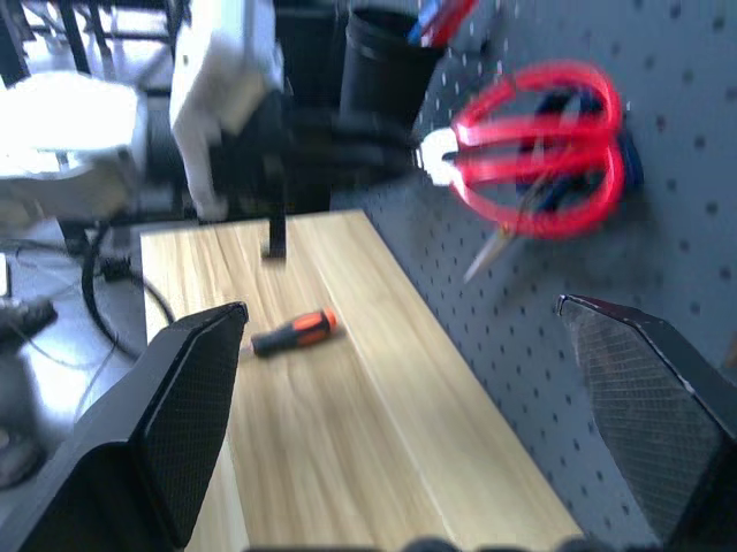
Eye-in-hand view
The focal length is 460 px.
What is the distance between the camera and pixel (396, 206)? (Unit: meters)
0.558 m
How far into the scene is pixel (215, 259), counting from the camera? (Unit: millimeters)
530 mm
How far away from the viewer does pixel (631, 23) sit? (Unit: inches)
9.5 in
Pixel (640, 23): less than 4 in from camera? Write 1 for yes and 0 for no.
0
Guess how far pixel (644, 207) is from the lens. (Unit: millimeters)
249 mm
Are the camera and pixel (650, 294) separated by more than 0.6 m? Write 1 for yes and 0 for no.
0
